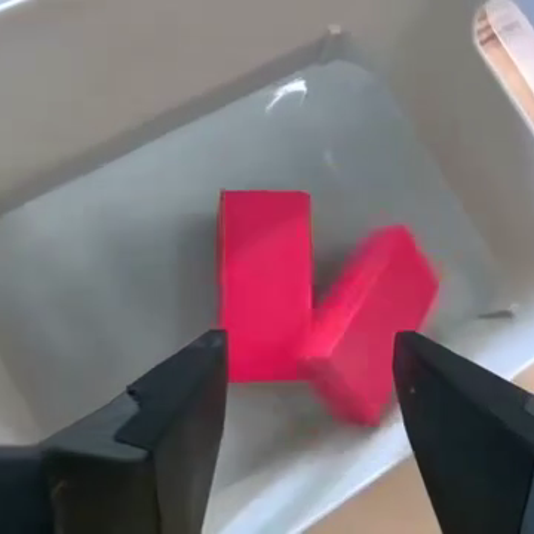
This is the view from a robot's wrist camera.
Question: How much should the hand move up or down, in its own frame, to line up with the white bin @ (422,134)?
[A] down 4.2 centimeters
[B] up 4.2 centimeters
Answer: B

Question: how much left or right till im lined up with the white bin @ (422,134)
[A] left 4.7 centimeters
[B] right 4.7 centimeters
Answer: B

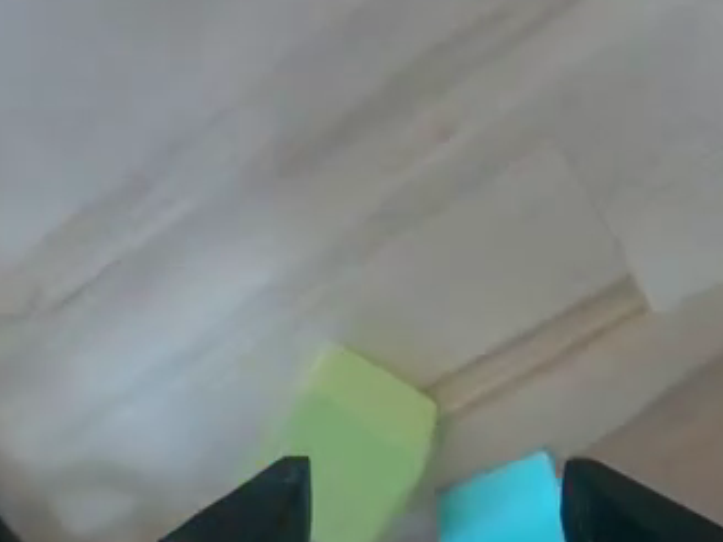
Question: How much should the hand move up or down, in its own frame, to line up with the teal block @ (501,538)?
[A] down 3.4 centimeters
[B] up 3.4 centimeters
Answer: A

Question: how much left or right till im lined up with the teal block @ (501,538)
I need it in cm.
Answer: Right 1.6 centimeters

